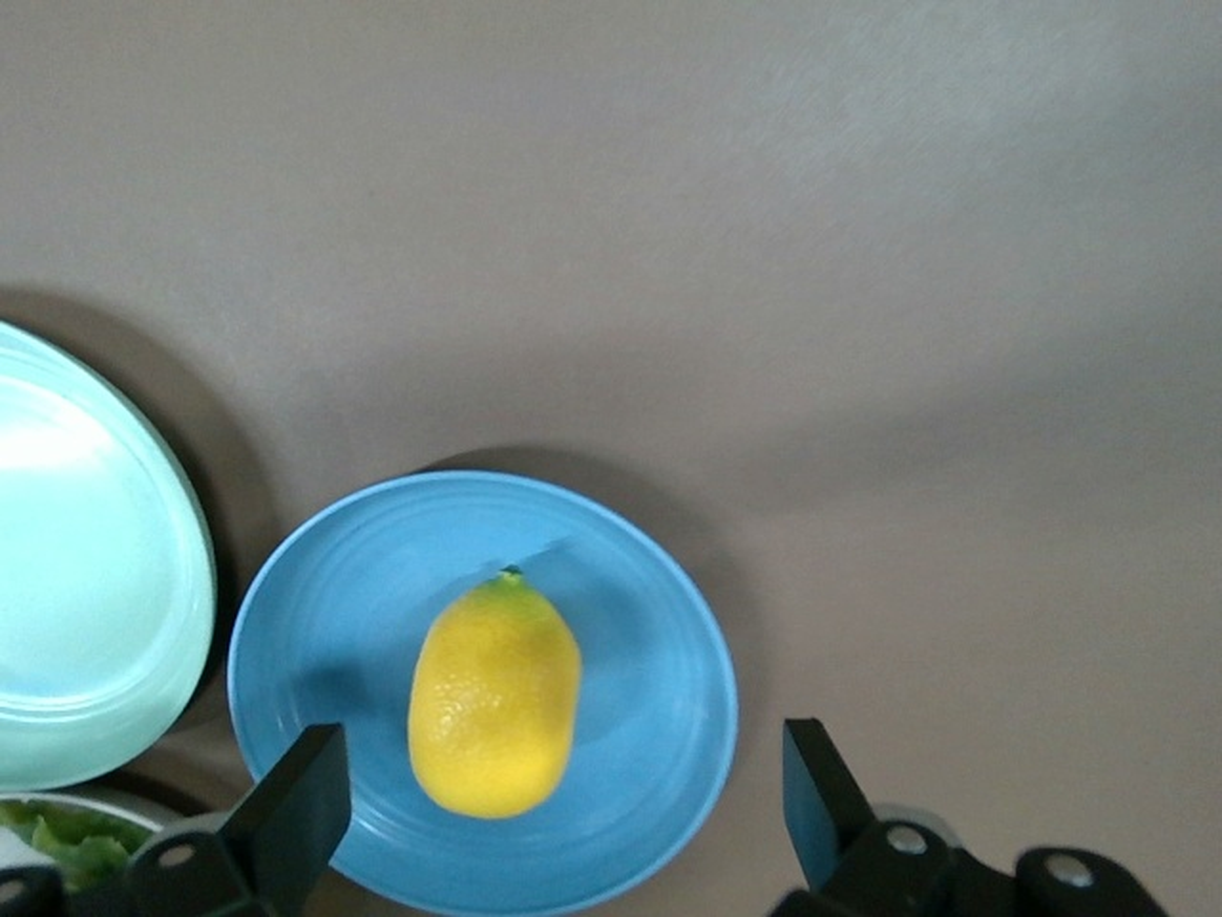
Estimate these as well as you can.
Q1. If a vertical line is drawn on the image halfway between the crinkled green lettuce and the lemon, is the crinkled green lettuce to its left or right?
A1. left

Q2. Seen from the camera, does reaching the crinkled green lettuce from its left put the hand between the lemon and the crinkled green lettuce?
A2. no

